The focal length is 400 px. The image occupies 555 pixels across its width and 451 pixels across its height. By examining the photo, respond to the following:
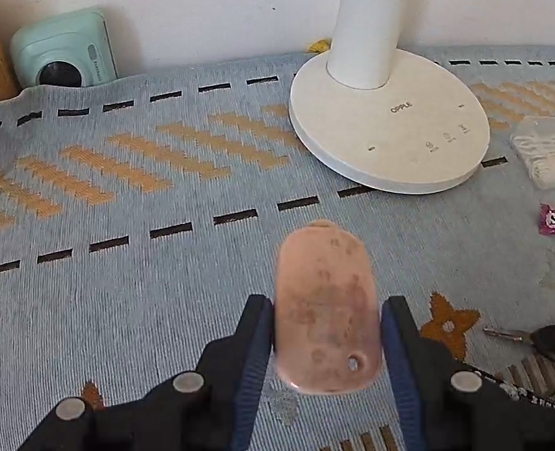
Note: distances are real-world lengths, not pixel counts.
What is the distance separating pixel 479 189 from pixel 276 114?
6.32 inches

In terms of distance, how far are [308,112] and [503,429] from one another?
0.803 ft

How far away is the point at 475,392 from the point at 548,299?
19.7 centimetres

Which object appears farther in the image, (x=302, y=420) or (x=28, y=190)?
(x=28, y=190)

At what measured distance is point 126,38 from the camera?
0.925 ft

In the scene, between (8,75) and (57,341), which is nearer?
(57,341)

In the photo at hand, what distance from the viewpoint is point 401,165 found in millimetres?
249

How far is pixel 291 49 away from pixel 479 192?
20.2cm

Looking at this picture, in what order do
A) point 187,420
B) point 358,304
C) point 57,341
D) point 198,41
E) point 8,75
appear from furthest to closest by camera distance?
point 198,41, point 8,75, point 57,341, point 358,304, point 187,420

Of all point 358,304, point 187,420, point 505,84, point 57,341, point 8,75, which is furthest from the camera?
point 505,84

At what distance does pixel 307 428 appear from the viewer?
0.589ft

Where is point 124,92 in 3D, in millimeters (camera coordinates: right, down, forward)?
(-125, -104, 293)

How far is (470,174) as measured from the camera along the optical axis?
0.849 ft

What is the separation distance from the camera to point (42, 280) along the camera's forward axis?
0.708 feet

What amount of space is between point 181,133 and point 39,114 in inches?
4.64

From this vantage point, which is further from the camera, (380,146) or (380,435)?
(380,146)

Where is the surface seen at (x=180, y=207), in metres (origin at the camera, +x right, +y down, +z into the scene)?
(-0.061, -0.011, 0.247)

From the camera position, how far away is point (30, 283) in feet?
0.702

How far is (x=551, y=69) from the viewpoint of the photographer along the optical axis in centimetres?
36.4

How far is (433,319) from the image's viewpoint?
8.29 inches

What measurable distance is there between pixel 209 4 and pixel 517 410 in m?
0.319

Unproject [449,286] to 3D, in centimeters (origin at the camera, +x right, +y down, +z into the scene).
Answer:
(10.2, 3.8, 22.1)

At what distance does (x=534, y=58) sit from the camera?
36.9 centimetres
